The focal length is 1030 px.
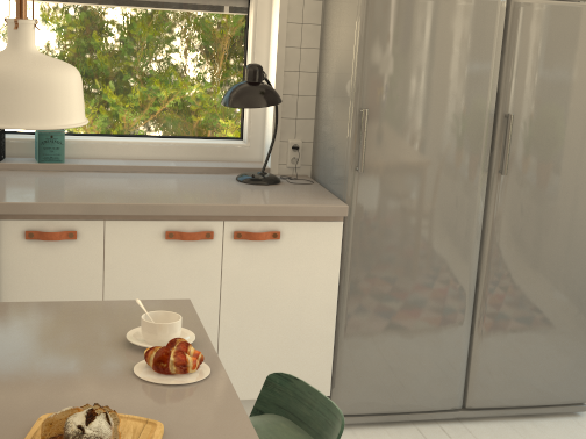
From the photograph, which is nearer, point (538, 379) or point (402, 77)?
point (402, 77)

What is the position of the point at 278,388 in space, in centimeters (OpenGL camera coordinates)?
(-4, -43, -260)

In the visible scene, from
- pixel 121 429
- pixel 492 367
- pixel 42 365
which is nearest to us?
pixel 121 429

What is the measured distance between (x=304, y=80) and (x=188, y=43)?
0.50m

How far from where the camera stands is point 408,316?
4012 mm

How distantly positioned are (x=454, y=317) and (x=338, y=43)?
1.16 m

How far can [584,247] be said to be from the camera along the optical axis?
163 inches

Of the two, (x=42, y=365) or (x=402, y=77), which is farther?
(x=402, y=77)

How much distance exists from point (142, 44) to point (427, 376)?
1.77 m

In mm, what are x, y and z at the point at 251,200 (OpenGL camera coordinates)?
(-149, 69, -3754)

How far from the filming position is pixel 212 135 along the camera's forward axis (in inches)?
172

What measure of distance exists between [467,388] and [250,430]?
92.1 inches

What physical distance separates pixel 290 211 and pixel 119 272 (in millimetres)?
643

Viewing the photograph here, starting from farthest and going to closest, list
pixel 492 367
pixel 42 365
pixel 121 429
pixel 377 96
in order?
1. pixel 492 367
2. pixel 377 96
3. pixel 42 365
4. pixel 121 429

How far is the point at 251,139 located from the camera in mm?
4379

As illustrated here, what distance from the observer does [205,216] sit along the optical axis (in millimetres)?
3692

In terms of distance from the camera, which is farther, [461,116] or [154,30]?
[154,30]

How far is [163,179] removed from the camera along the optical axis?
403cm

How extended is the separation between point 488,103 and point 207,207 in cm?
114

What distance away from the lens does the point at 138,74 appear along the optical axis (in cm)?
424

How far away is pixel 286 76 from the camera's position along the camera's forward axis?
166 inches

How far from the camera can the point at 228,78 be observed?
171 inches

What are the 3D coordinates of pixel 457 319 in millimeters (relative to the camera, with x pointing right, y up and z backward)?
(654, -400, -4074)
